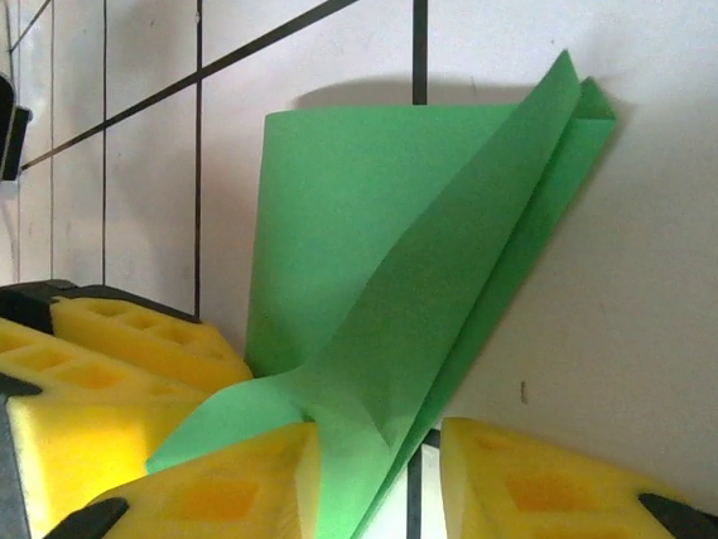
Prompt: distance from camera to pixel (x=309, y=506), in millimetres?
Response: Roughly 83 mm from the viewpoint.

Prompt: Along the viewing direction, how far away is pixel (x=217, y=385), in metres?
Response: Looks like 0.12 m.

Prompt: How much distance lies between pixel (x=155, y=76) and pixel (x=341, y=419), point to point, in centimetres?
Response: It comes to 17 cm.

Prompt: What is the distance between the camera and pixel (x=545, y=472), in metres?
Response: Somewhere near 0.07 m.

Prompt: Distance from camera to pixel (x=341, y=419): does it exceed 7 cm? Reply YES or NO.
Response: YES

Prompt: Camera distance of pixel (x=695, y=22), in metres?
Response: I'd estimate 0.07 m.

